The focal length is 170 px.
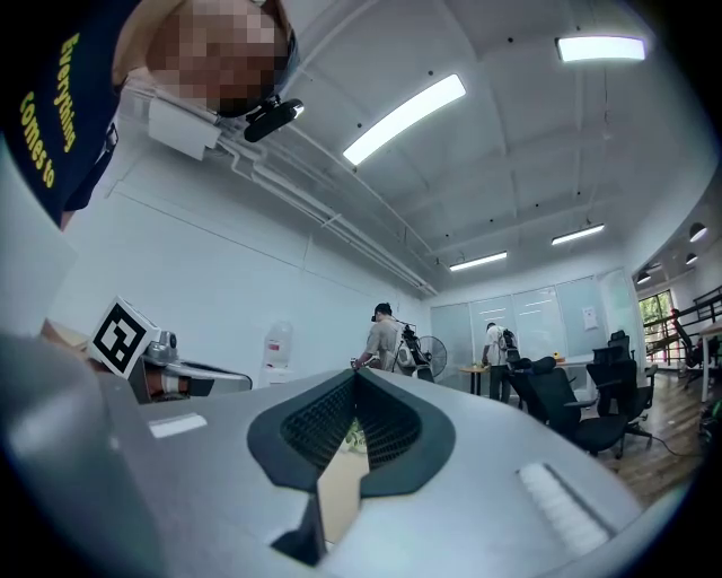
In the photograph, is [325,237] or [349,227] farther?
[325,237]

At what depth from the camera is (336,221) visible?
226.4 cm

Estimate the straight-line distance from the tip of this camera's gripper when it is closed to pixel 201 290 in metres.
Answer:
2.016

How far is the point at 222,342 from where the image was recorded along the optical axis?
4.624ft

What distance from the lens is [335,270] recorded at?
2.709 m

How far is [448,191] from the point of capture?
235.9cm

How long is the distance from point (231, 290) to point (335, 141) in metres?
2.296

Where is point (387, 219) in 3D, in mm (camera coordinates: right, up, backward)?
(587, 1410, -3422)

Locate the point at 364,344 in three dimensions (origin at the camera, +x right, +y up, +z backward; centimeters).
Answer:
(9.0, -100.4, -282.2)

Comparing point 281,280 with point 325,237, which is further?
point 325,237

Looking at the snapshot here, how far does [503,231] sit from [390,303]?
2896mm

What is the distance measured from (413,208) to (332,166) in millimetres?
1560

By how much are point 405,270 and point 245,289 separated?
2745mm

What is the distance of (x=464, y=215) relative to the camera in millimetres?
3026

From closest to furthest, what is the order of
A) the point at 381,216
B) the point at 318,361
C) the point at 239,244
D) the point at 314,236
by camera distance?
the point at 239,244 → the point at 318,361 → the point at 314,236 → the point at 381,216

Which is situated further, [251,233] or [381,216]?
[381,216]

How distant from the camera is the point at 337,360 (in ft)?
7.785

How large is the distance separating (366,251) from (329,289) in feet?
2.896

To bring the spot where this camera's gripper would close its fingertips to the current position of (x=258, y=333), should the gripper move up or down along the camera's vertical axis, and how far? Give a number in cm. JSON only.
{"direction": "down", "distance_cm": 47.5}

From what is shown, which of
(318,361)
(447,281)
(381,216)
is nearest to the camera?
(318,361)

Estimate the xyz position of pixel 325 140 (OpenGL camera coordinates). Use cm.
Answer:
(-46.4, 198.4, -187.1)

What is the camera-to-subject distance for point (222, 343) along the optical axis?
4.619 ft

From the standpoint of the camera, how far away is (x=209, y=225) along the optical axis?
1469 mm

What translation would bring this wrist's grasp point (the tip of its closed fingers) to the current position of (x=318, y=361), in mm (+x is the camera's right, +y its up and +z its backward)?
(-546, -967, -2045)

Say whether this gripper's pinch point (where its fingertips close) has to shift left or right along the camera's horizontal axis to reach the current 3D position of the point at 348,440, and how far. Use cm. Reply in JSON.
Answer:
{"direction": "left", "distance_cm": 3.6}

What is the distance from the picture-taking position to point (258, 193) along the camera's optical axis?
1957 millimetres

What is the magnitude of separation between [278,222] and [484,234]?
394.7 centimetres
